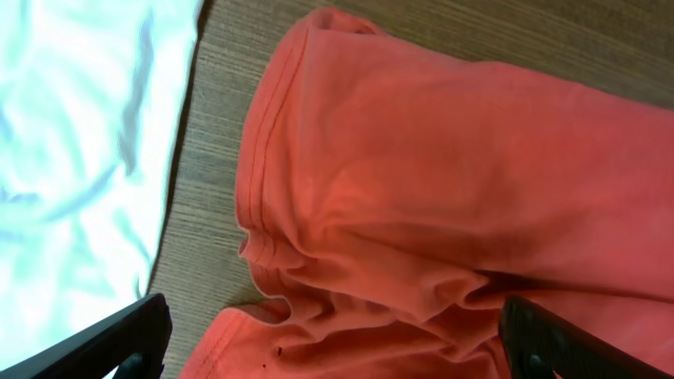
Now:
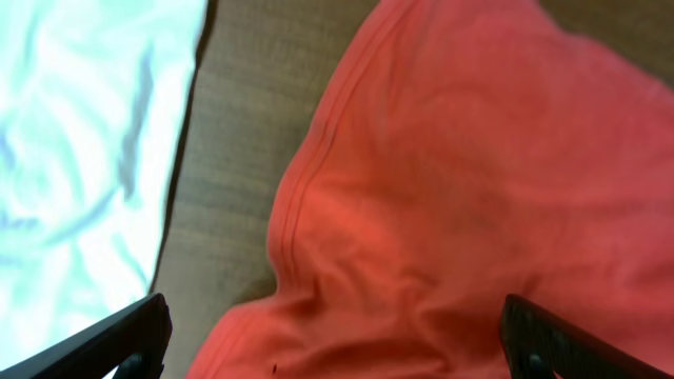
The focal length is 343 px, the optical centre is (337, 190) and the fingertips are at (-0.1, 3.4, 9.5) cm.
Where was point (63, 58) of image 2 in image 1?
[60, 27]
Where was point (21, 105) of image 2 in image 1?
[17, 77]
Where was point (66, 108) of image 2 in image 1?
[65, 80]
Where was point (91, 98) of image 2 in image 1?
[89, 69]
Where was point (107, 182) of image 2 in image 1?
[108, 157]
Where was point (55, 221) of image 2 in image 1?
[56, 196]
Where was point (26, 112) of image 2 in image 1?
[23, 84]
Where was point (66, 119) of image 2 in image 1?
[65, 91]
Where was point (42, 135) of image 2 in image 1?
[40, 108]
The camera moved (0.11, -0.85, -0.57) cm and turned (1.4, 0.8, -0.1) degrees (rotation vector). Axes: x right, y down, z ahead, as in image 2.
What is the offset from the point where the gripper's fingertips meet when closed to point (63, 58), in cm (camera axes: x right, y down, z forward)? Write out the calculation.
In image 1: (60, 27)
Lens distortion: small
Corrected for the turn = (60, 27) rotated by (-1.4, -0.8, 0.1) degrees = (55, 35)
Shift in y = 35 - 58 = -23 px
Pixels from centre = 35 - 190 = -155 px
Depth = (focal length · move down - pixels from centre · move ahead) / shift = (343 · (-0.85) - (-155) · (-0.57)) / (-23) = (-291.55 - 88.35) / (-23) = -379.9 / (-23) = 16.5 cm
Right of the camera = (x - centre x) · depth / focal length = (63 - 337) · 16.5 / 343 = -13.2 cm
Down from the camera = (y - centre y) · depth / focal length = (58 - 190) · 16.5 / 343 = -6.3 cm
Offset = (right, down, depth) - fingertips = (-13.2, -6.3, 16.5) - (-0.1, 3.4, 9.5) = (-13.1, -9.7, 7.0) cm
Would the fingertips close on that exact spot? no
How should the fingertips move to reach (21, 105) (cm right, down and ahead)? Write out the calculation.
In image 1: (17, 77)
Lens distortion: small
Corrected for the turn = (17, 77) rotated by (-1.4, -0.8, 0.1) degrees = (11, 84)
Shift in y = 84 - 105 = -21 px
Pixels from centre = 84 - 190 = -106 px
Depth = (focal length · move down - pixels from centre · move ahead) / shift = (343 · (-0.85) - (-106) · (-0.57)) / (-21) = (-291.55 - 60.42) / (-21) = -351.97 / (-21) = 16.8 cm
Right of the camera ≈ -15.7 cm
Down from the camera ≈ -4.2 cm
Offset = (right, down, depth) - fingertips = (-15.7, -4.2, 16.8) - (-0.1, 3.4, 9.5) = (-15.6, -7.6, 7.3) cm
Would the fingertips close on that exact spot? no
